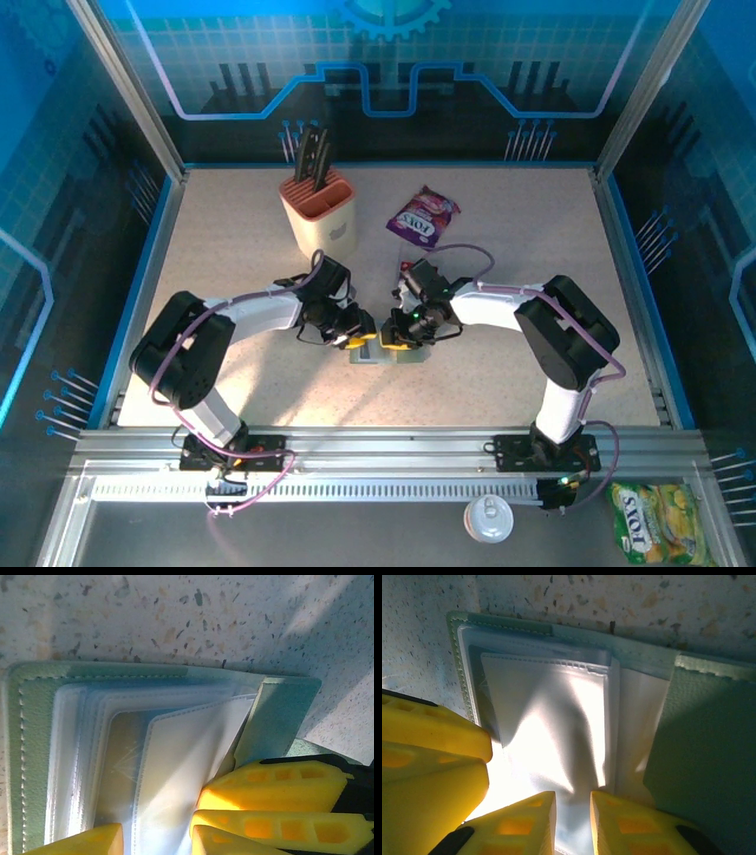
Is the holder located at (29,775) inside 0.11 metres of the manipulator's finger tips?

yes

